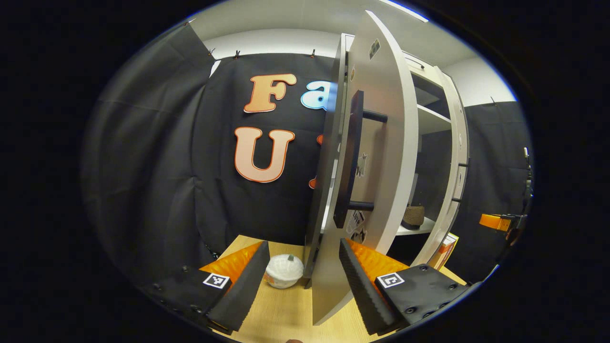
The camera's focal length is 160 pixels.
Question: What is the range offset of the point at (298, 201) behind the point at (412, 160)?
Answer: 72.1 cm

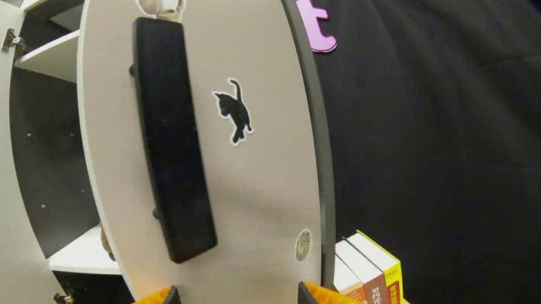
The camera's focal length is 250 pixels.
Question: What is the range offset of the point at (414, 184) behind the black cat sticker seen at (234, 111)?
Answer: 67.4 cm

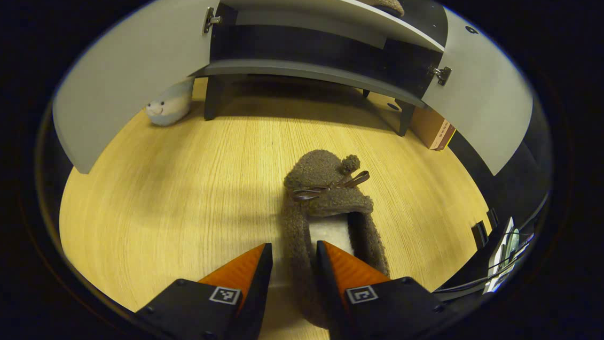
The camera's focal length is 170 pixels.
Question: What is the range offset of the pale plush toy seen at (167, 106) behind the wooden floor seen at (181, 189)?
Answer: 3.1 cm

